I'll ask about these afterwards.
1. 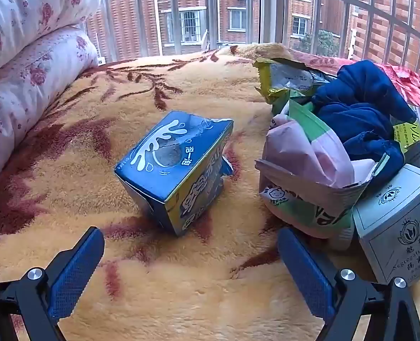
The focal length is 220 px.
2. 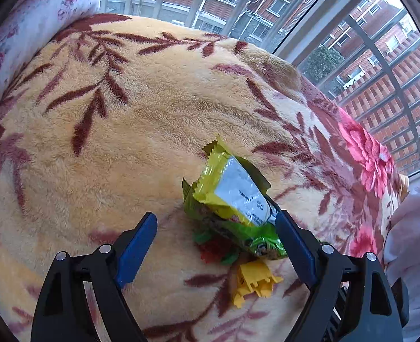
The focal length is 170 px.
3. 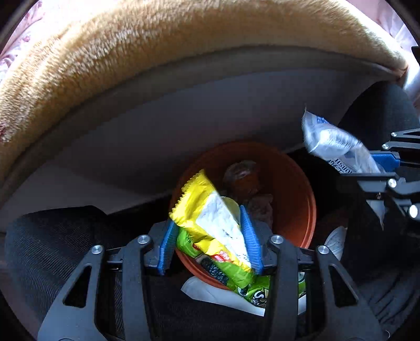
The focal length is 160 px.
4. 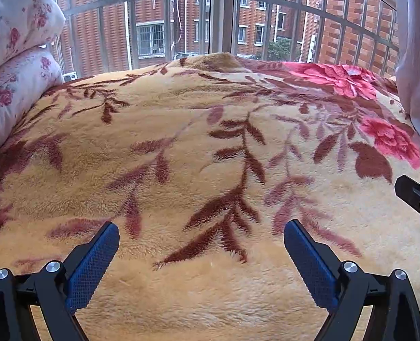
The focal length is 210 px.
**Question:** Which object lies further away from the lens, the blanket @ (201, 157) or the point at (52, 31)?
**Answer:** The point at (52, 31)

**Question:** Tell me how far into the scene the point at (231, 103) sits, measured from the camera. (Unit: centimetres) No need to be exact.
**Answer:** About 33 cm

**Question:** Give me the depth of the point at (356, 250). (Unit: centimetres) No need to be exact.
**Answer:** About 14 cm

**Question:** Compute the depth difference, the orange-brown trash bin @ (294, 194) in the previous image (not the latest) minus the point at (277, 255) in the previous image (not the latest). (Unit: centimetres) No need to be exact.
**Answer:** About 19 cm

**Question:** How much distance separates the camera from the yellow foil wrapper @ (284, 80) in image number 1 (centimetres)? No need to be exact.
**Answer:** About 21 cm

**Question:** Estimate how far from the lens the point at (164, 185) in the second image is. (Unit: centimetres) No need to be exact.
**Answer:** About 15 cm

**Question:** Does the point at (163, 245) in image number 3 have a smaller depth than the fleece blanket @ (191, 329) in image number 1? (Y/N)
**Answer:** Y

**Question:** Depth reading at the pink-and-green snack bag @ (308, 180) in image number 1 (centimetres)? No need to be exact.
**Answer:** About 9 cm

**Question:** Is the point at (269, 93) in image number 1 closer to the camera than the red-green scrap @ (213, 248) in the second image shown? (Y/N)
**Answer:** N

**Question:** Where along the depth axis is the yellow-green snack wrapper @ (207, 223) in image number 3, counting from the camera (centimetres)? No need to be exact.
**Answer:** About 7 cm

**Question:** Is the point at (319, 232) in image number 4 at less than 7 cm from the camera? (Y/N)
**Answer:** N

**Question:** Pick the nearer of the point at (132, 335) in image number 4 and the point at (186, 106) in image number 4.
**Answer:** The point at (132, 335) in image number 4

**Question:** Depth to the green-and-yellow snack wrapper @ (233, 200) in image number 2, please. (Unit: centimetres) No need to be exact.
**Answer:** About 11 cm

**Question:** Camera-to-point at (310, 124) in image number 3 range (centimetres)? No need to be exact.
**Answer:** About 8 cm

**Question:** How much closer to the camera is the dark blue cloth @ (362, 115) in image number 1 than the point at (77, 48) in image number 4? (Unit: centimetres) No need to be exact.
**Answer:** 39 cm

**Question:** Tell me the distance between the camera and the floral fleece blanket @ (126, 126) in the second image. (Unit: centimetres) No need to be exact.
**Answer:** About 16 cm

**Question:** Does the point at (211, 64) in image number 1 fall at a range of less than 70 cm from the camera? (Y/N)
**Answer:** Y

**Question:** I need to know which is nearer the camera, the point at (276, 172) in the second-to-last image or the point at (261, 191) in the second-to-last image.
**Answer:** The point at (276, 172) in the second-to-last image

